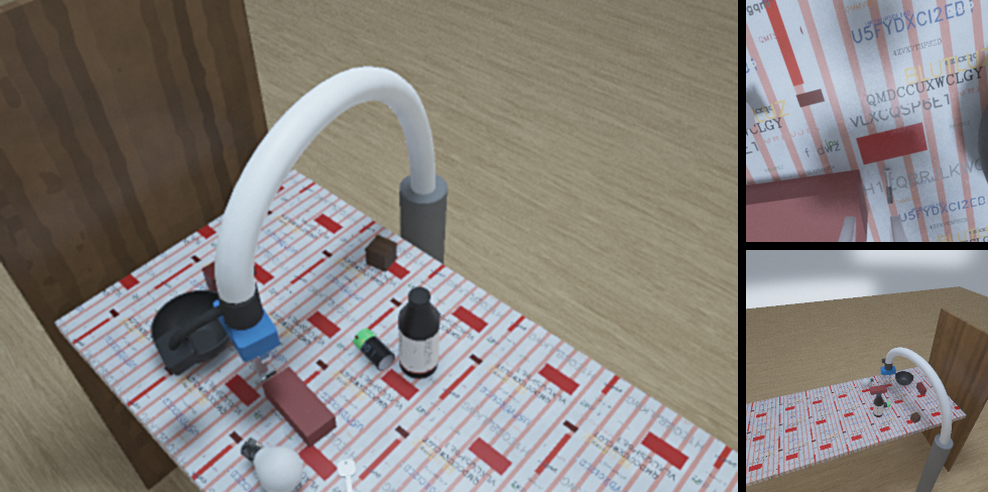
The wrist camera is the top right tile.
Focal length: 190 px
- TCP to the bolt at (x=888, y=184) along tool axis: 51 millimeters
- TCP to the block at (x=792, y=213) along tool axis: 27 millimeters
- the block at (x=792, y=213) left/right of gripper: left
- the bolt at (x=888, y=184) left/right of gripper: right
